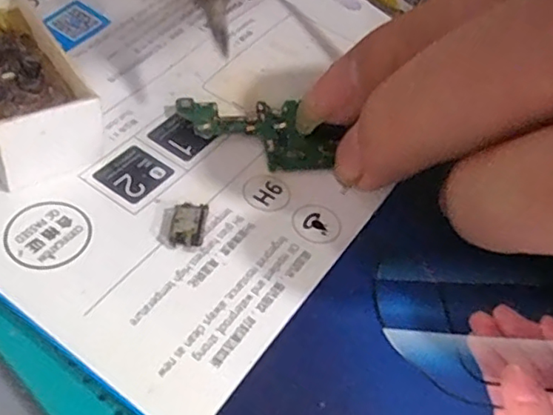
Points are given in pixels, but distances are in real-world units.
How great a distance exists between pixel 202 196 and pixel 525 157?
0.062 meters

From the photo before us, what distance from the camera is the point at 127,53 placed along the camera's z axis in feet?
0.472

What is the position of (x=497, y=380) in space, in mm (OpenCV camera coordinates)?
(38, 30, 100)

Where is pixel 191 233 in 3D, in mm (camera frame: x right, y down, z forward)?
(-16, 5, 108)

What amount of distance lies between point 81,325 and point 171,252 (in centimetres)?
2.1

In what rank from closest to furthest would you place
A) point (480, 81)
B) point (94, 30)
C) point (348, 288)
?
point (480, 81), point (348, 288), point (94, 30)

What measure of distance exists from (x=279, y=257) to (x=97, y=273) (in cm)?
3.4

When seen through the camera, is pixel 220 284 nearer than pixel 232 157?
Yes

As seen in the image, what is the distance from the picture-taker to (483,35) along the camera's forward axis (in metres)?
0.088

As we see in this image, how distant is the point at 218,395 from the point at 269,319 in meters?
0.016

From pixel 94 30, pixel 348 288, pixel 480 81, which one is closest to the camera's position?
pixel 480 81

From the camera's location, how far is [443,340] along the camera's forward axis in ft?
0.341

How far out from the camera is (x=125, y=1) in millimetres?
155

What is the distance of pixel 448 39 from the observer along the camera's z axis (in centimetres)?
9.4

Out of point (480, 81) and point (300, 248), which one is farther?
point (300, 248)

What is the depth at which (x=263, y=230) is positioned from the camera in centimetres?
11.5

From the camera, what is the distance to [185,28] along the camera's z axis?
0.497ft

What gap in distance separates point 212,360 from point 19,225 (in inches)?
1.79

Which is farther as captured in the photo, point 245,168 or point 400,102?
point 245,168

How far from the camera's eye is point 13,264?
101 millimetres

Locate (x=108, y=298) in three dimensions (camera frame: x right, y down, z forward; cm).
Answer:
(-3.0, 1.6, 9.9)

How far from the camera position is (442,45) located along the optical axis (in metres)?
0.095
